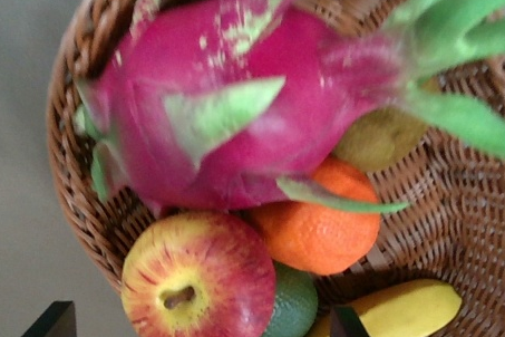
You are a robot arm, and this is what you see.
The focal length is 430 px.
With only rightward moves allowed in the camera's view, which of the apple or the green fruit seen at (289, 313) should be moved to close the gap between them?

the apple

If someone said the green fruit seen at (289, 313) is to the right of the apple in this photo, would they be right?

yes

